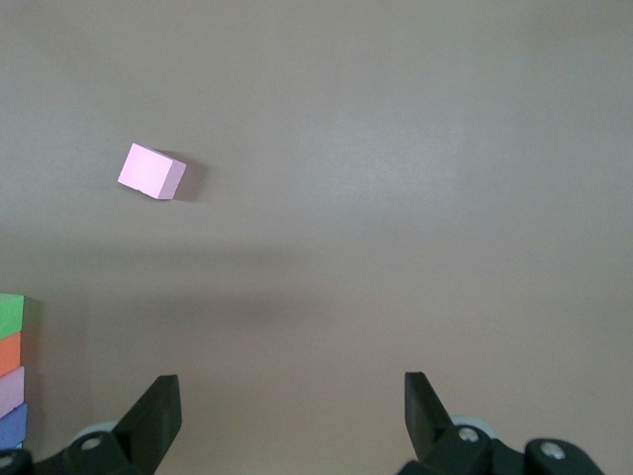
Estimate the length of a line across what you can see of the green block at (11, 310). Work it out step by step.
Physical span ≈ 6.4 cm
Edges: (11, 295), (11, 334)
Apparent span = 334 - 295 = 39 px
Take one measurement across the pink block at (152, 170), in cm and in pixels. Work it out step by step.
Physical span ≈ 5.9 cm
Edges: (143, 192), (160, 154)
Apparent span = sqrt((160 - 143)^2 + (192 - 154)^2) = 42 px
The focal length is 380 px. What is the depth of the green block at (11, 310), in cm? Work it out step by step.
Distance from the camera = focal length * physical span / apparent span = 380 * 6.4 / 39 = 62.4 cm
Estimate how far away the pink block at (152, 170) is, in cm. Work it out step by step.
Distance from the camera = focal length * physical span / apparent span = 380 * 5.9 / 42 = 53.4 cm
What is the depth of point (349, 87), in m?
0.582
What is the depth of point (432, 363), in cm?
63.3
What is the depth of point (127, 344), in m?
0.631
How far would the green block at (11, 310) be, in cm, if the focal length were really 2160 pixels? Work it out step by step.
Distance from the camera = focal length * physical span / apparent span = 2160 * 6.4 / 39 = 354.5 cm
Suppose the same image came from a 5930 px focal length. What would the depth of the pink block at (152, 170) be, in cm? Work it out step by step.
Distance from the camera = focal length * physical span / apparent span = 5930 * 5.9 / 42 = 833.0 cm
